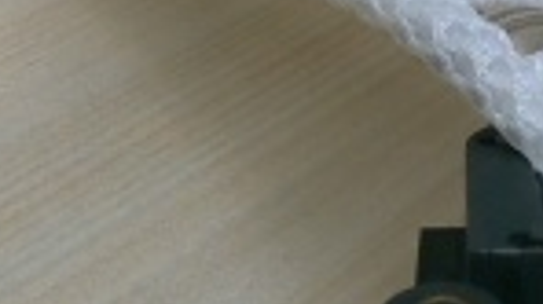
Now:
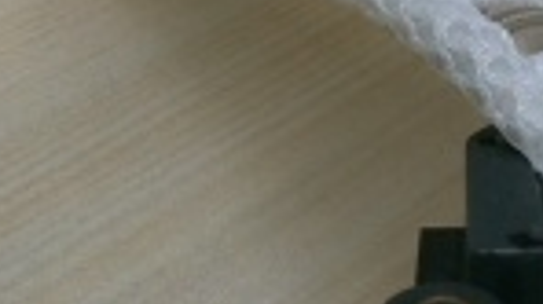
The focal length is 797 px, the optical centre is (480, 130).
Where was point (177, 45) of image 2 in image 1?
[158, 61]
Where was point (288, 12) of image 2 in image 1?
[269, 26]
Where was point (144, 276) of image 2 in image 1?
[124, 294]
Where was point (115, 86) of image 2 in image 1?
[95, 102]
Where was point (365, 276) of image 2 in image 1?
[346, 291]
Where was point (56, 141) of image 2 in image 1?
[36, 158]
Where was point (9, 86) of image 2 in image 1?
out of view
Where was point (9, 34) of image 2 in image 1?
out of view
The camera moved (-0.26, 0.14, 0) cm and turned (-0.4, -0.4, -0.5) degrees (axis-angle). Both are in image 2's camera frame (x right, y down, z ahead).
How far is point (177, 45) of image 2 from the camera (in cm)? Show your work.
Same point in image 1: (158, 61)
Lens distortion: small
Without the rotation = (158, 61) rotated by (0.4, 0.4, 0.5) degrees = (165, 53)
Disparity in x = 165 - 177 = -12 px
Pixels from centre = 165 - 480 = -315 px
Depth = (focal length * move right - pixels from centre * move ahead) / disparity = (797 * (-0.26) - (-315) * 0) / (-12) = (-207.22 - 0) / (-12) = -207.22 / (-12) = 17.3 cm
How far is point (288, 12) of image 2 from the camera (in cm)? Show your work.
Same point in image 1: (269, 26)
Lens distortion: small
Without the rotation = (269, 26) rotated by (0.4, 0.4, 0.5) degrees = (276, 19)
Disparity in x = 276 - 288 = -12 px
Pixels from centre = 276 - 480 = -204 px
Depth = (focal length * move right - pixels from centre * move ahead) / disparity = (797 * (-0.26) - (-204) * 0) / (-12) = (-207.22 - 0) / (-12) = -207.22 / (-12) = 17.3 cm
